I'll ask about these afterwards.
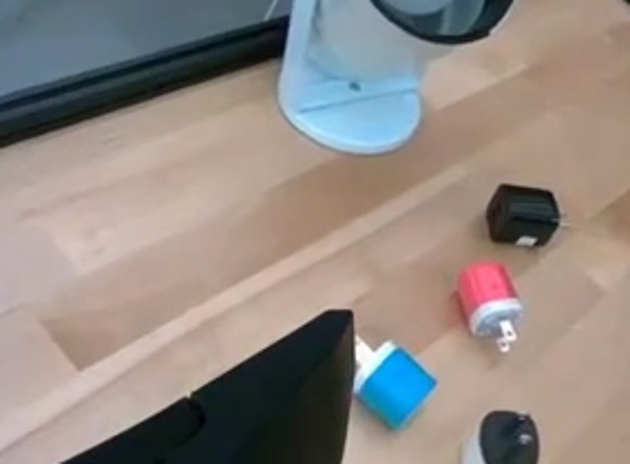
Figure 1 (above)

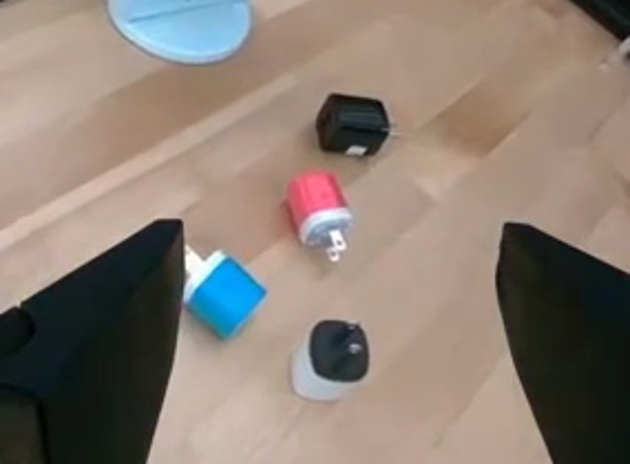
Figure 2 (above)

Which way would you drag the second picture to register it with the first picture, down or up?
down

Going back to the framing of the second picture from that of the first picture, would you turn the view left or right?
right

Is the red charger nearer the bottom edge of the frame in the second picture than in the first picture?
no

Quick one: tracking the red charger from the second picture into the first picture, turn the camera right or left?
right

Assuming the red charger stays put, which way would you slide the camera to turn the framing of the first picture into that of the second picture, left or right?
right

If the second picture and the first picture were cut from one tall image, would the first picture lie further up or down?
up

